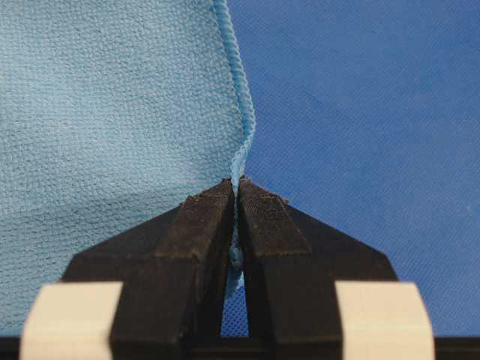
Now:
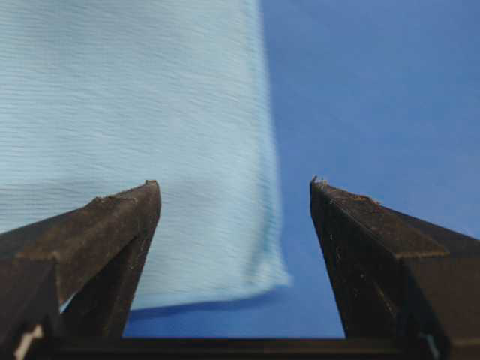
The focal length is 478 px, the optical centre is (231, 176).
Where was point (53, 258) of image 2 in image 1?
on the gripper
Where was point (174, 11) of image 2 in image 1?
out of view
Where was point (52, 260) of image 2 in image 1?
on the gripper
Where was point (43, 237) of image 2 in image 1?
on the gripper
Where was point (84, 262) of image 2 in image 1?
on the gripper
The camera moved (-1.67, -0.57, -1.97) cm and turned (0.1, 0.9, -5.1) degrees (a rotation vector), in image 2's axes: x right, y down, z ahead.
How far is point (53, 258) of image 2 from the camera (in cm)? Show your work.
Same point in image 1: it moves with the camera, so can't triangulate
Depth ≈ 8.3 cm
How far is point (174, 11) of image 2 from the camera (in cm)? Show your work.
Same point in image 1: out of view, so can't triangulate
Depth ≈ 20.0 cm
